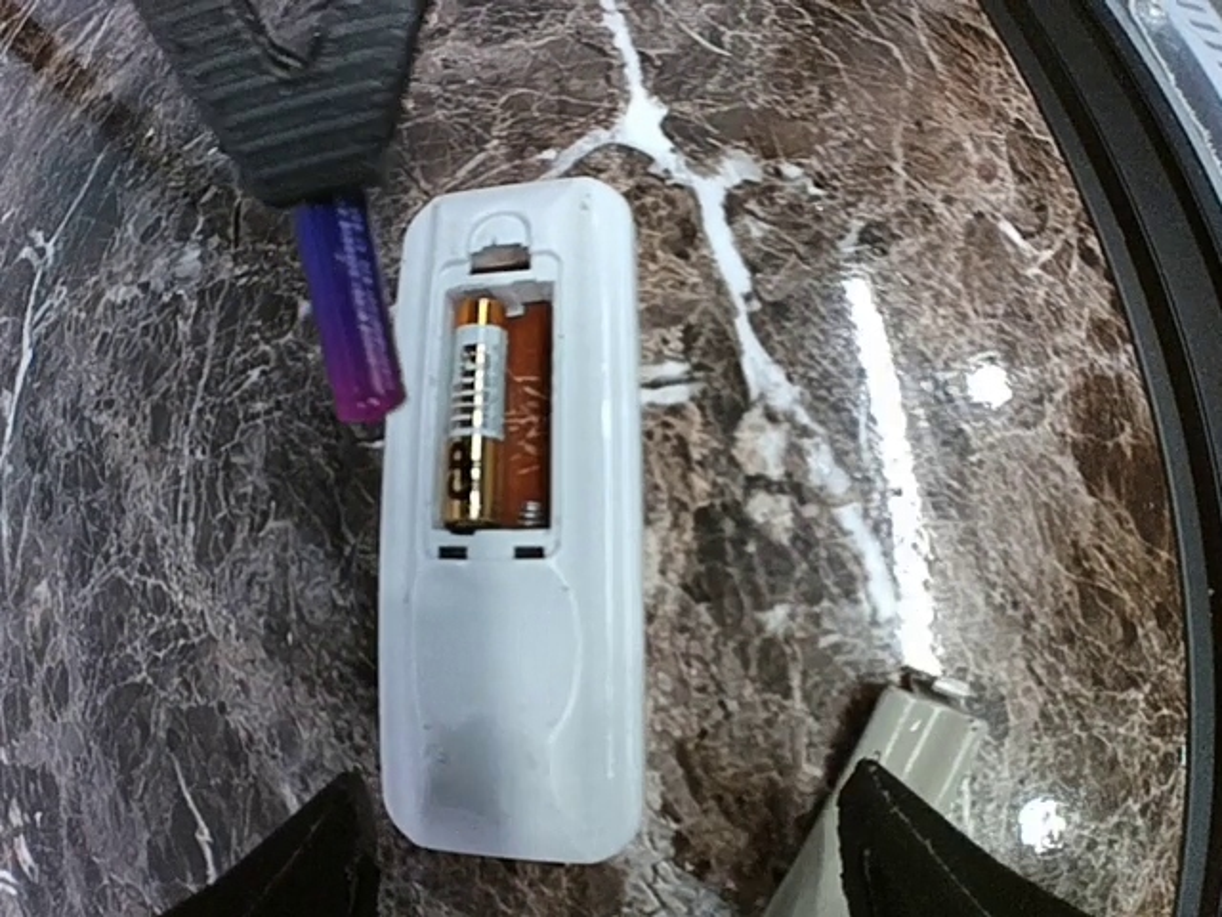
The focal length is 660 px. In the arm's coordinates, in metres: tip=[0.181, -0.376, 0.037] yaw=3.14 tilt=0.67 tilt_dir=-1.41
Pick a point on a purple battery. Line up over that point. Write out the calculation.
Purple battery: pixel (337, 249)
Going straight down, the gripper lands at: (615, 797)
Offset right in the picture ~ -0.026 m
Offset up in the picture ~ 0.072 m
Picture right, in the arm's axes = (cos(yaw), sin(yaw)) = (cos(3.14), sin(3.14)) = (-1.000, 0.002)
Picture up, in the arm's axes = (-sin(yaw), cos(yaw)) = (-0.002, -1.000)
Move = offset right * picture right + offset up * picture up = -0.026 * (-1.000, 0.002) + 0.072 * (-0.002, -1.000) = (0.026, -0.072) m
Goal = tip + move = (0.181, -0.376) + (0.026, -0.072) = (0.207, -0.448) m
Distance to move = sqrt(0.026**2 + (-0.072)**2) = 0.077 m
Lined up already (within 0.02 m)? 0.077 >= 0.02, so no
